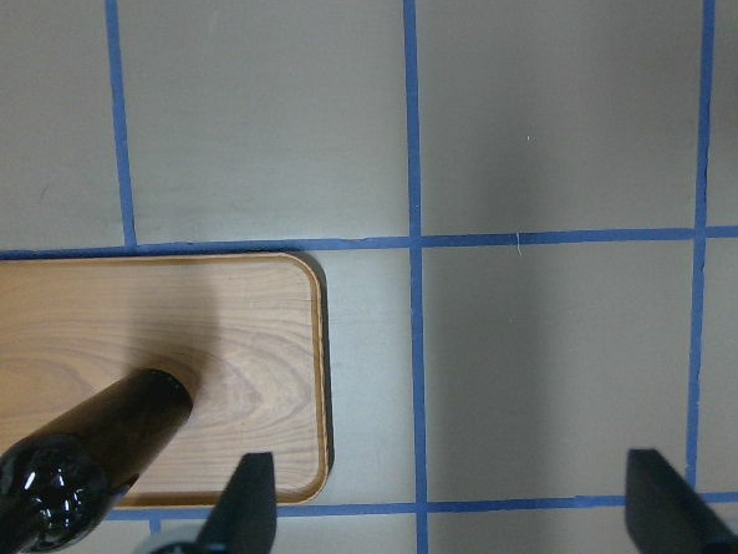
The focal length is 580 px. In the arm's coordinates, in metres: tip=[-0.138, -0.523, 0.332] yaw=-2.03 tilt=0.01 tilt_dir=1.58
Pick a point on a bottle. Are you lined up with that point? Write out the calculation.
Bottle: at (65, 473)
Spot straight below the gripper: (419, 280)
Gap right in the picture ≈ -0.215 m
Gap up in the picture ≈ -0.088 m
Picture right, in the arm's axes = (cos(yaw), sin(yaw)) = (cos(-2.03), sin(-2.03)) = (-0.443, -0.896)
Picture up, in the arm's axes = (-sin(yaw), cos(yaw)) = (0.896, -0.443)
Move = gap right × picture right + gap up × picture up = -0.215 × (-0.443, -0.896) + (-0.088) × (0.896, -0.443) = (0.016, 0.232) m
Target = tip + move = (-0.138, -0.523) + (0.016, 0.232) = (-0.122, -0.291) m
Length of the move = √(0.016² + 0.232²) = 0.233 m
Lined up (within 0.02 m)? 0.233 ≥ 0.02, so no
